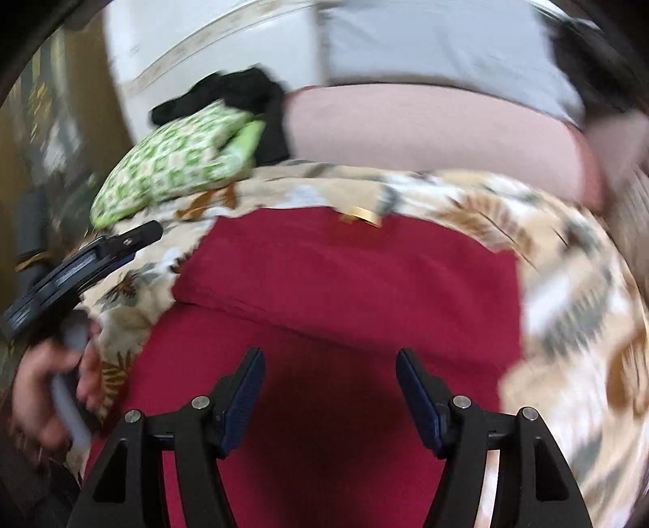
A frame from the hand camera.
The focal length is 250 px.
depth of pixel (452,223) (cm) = 31.1
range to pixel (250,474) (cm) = 14.0
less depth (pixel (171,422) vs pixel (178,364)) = pixel (171,422)
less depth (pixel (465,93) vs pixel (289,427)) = pixel (289,427)
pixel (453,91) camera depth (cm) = 34.4
